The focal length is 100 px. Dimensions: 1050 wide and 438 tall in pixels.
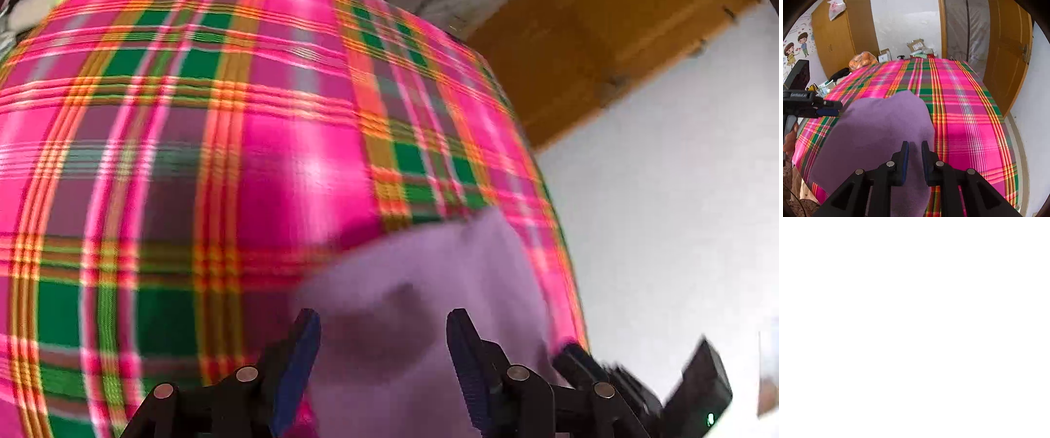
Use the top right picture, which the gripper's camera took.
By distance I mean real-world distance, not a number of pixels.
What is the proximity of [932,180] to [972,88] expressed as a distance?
12.67 inches

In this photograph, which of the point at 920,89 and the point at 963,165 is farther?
the point at 920,89

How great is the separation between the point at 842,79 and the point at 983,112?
1.04 m

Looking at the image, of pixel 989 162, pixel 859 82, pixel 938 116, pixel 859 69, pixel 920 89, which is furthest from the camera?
pixel 859 69

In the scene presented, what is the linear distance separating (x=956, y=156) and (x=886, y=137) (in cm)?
12.2

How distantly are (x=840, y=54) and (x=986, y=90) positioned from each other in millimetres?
1459

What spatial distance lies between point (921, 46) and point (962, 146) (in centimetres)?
129.9

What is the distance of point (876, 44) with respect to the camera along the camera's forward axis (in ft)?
3.83

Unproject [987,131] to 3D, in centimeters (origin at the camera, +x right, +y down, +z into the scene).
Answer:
(15.6, 3.1, 18.3)

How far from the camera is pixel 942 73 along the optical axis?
0.38 m

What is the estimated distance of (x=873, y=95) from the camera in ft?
1.04

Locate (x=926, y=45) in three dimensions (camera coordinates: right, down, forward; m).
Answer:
(0.149, -0.996, 1.156)

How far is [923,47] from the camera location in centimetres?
106.7

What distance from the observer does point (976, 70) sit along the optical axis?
1.47 metres

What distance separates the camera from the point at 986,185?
0.150 ft

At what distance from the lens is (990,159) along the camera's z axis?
14.2 cm

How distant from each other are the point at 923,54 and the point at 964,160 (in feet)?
4.00

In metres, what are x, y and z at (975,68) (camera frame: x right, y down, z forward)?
(1.087, -0.870, 1.464)

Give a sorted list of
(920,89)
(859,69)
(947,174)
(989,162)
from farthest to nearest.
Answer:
(859,69) > (920,89) > (989,162) > (947,174)

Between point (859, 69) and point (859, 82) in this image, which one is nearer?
point (859, 82)

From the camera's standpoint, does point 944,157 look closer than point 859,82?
Yes

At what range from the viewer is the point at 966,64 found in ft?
1.51

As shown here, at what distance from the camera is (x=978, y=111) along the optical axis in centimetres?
22.5
